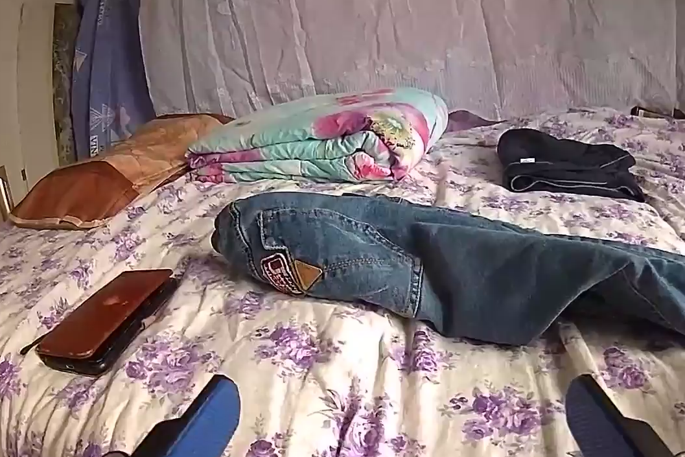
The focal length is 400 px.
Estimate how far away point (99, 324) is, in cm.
25.8
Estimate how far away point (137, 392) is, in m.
0.207
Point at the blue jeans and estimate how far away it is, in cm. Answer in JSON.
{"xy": [468, 275], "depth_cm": 29.0}
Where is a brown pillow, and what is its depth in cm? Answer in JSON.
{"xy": [79, 196], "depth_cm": 53.7}
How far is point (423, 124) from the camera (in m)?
0.712
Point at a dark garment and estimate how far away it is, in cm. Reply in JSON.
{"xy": [536, 161], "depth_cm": 67.0}
